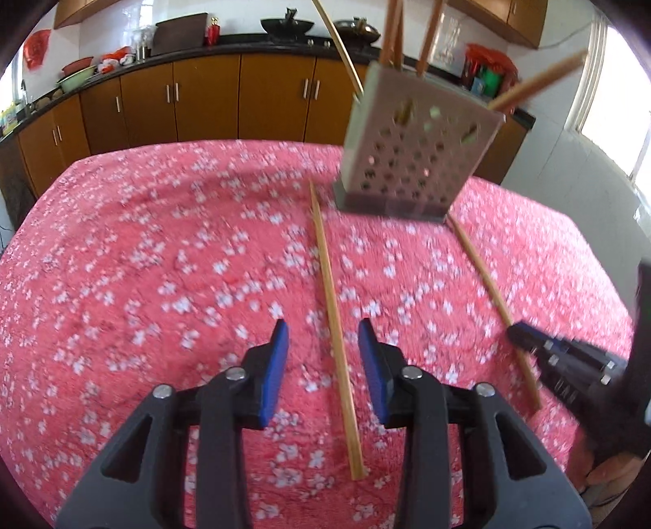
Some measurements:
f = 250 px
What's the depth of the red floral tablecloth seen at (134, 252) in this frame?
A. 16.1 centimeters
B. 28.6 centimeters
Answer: A. 16.1 centimeters
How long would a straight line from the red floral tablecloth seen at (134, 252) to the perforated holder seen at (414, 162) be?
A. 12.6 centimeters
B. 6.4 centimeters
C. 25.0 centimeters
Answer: C. 25.0 centimeters
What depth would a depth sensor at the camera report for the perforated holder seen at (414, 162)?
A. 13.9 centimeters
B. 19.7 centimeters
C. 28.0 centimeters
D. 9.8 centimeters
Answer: B. 19.7 centimeters
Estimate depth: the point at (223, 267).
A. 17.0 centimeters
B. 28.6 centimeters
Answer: A. 17.0 centimeters
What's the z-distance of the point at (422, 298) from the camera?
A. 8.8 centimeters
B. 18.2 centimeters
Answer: B. 18.2 centimeters
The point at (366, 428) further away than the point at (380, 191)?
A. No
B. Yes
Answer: A. No
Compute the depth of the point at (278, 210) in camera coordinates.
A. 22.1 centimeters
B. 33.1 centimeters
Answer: A. 22.1 centimeters
